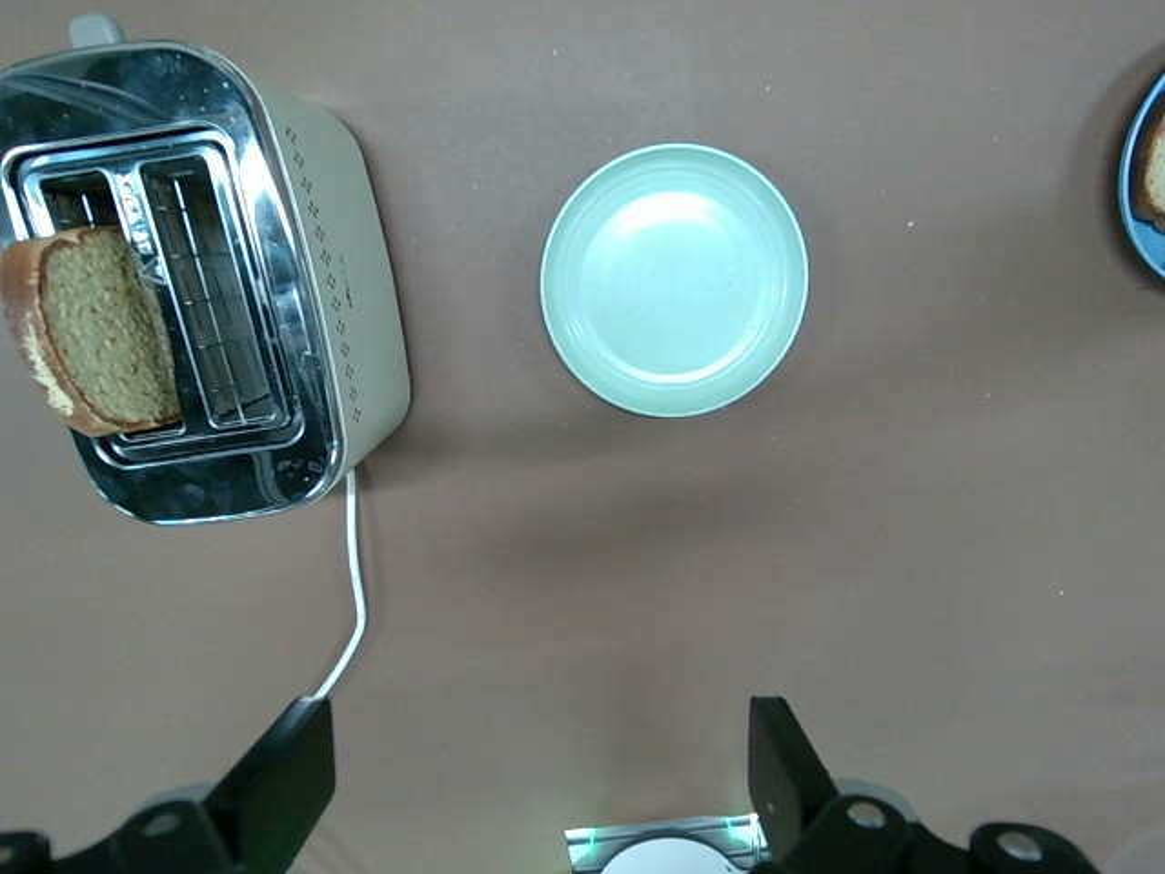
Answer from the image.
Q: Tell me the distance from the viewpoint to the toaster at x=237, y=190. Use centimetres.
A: 35.5cm.
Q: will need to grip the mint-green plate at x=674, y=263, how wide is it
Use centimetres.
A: 19.8cm.
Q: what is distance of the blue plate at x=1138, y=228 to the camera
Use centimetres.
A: 52.4cm.
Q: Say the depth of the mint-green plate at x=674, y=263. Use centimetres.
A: 53.7cm.
